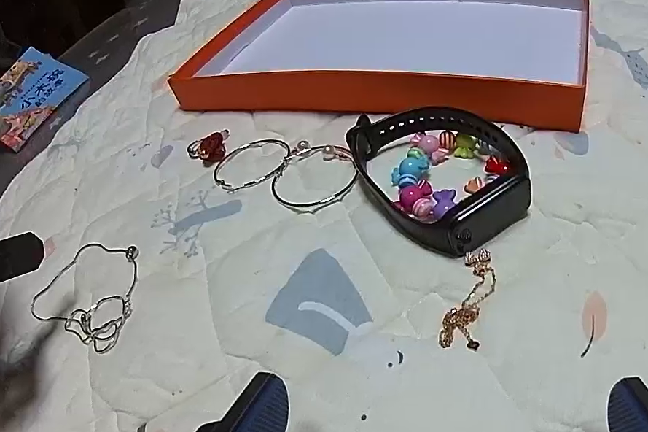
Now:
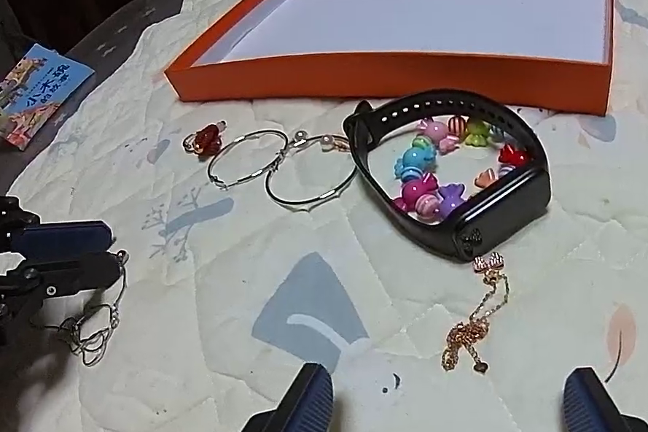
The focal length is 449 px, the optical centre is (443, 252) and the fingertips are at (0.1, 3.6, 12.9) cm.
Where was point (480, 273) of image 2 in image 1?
[470, 266]
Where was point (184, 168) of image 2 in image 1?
[189, 172]
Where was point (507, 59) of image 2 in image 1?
[491, 80]
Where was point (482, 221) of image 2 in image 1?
[471, 221]
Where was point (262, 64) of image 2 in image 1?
[262, 78]
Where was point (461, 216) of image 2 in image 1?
[454, 217]
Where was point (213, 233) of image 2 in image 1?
[223, 231]
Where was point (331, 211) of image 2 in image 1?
[334, 212]
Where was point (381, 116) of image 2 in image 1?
[379, 129]
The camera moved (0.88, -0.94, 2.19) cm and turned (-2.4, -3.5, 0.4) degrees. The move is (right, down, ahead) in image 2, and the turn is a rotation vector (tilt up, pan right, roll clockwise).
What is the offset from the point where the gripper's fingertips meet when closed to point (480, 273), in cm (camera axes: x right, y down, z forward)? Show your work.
In image 1: (470, 266)
Lens distortion: small
Without the rotation = (470, 266) rotated by (2.4, 3.5, -0.4) degrees = (498, 247)
Disparity in y = 247 - 273 = -26 px
Pixels from centre = 247 - 252 = -5 px
Depth = (focal length × move down - pixels from centre × move ahead) / disparity = (449 × (-0.94) - (-5) × 2.19) / (-26) = (-422.06 - (-10.95)) / (-26) = -411.11 / (-26) = 15.8 cm
Right of the camera = (x - centre x) × depth / focal length = (480 - 443) × 15.8 / 449 = 1.3 cm
Down from the camera = (y - centre y) × depth / focal length = (273 - 252) × 15.8 / 449 = 0.7 cm
From the fingertips = (right, down, depth) - fingertips = (1.3, 0.7, 15.8) - (0.1, 3.6, 12.9) = (1.2, -2.9, 2.9) cm
If I closed now, would that point be between the fingertips? no
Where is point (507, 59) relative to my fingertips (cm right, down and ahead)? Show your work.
In image 1: (491, 80)
Lens distortion: too large to triangulate
Estimated depth ≈ 18.4 cm
Right of the camera ≈ 2.8 cm
Down from the camera ≈ -8.5 cm
From the fingertips = (right, down, depth) - fingertips = (2.8, -8.5, 18.4) - (0.1, 3.6, 12.9) = (2.7, -12.1, 5.5) cm
If I closed now, would that point be between the fingertips? no
